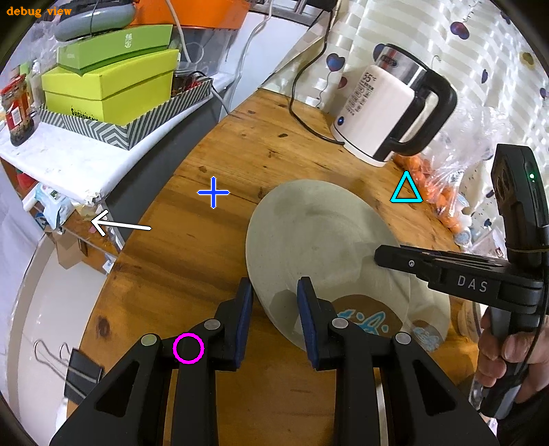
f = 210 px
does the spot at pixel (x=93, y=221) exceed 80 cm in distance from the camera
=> No.
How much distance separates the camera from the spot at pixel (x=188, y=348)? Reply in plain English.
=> Somewhere near 6.1 cm.
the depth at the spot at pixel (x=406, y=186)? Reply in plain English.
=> Estimated at 39.1 cm.
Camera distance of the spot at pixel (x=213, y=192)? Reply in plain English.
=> Looks like 20.9 cm.
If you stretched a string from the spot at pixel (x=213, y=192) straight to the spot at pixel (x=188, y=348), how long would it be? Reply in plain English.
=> Estimated: 17.1 cm.
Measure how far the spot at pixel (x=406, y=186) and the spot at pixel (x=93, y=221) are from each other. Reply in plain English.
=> Somewhere around 73.0 cm.
